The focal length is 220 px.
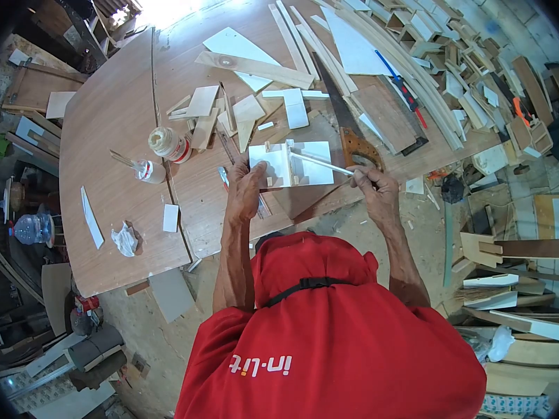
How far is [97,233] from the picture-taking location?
0.626 meters

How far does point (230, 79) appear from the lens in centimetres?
59.2

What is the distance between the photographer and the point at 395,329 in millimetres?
199

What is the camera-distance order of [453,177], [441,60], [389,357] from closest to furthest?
[389,357] < [441,60] < [453,177]

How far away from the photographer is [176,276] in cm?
124.7

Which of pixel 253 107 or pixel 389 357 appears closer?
pixel 389 357

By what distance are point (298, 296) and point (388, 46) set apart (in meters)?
0.805

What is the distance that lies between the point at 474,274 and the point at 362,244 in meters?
1.256

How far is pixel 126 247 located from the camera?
559mm

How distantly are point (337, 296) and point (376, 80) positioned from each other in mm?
627

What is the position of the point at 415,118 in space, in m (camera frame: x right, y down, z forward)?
(0.414, -0.283, 0.520)

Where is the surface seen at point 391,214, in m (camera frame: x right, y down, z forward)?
(0.186, 0.008, 0.322)

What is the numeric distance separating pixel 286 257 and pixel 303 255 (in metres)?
0.047

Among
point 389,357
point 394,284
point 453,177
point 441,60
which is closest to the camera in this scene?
point 389,357

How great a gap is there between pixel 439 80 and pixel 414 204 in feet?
3.100

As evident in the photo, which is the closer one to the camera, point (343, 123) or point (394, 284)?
point (394, 284)

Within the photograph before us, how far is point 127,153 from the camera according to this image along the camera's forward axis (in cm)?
61.7

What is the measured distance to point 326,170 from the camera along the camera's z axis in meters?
0.399

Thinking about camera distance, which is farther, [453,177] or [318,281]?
[453,177]

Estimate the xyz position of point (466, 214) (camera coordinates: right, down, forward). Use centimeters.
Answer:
(144.6, 2.6, 120.0)

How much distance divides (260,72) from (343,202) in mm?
463

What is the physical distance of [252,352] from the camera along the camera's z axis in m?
0.205

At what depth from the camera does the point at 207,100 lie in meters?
0.582
